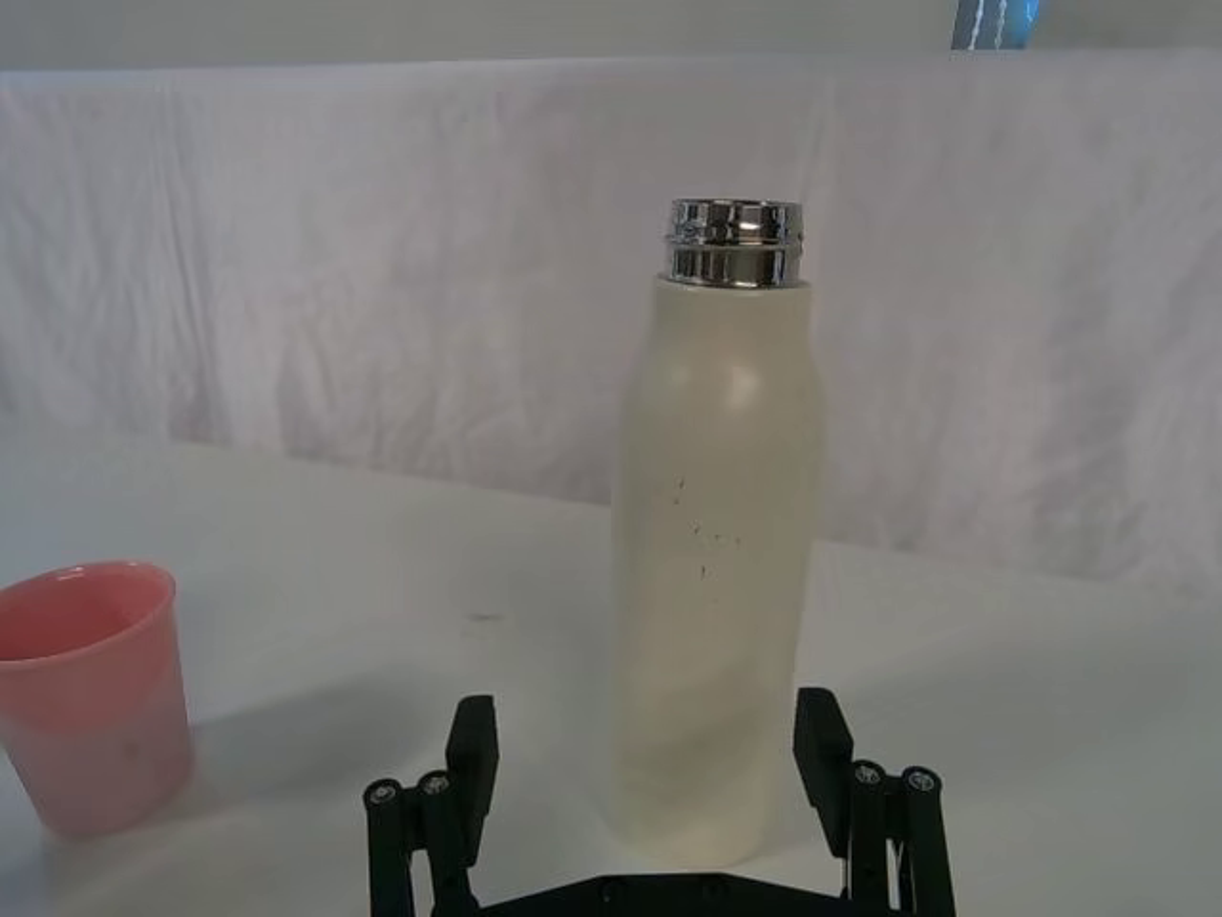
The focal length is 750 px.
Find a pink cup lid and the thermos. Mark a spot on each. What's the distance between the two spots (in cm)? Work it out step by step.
Pink cup lid: pixel (86, 694), depth ≈ 25.3 cm
Thermos: pixel (716, 562), depth ≈ 21.7 cm
Difference across the image ≈ 21.5 cm
Depth difference = 25.3 − 21.7 = 3.6 cm
Straight-line distance = √(difference across the image² + depth difference²) = √(21.5² + 3.6²) = 21.8 cm
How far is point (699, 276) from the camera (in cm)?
20.6
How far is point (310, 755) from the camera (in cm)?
31.6
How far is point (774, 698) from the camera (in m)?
0.24
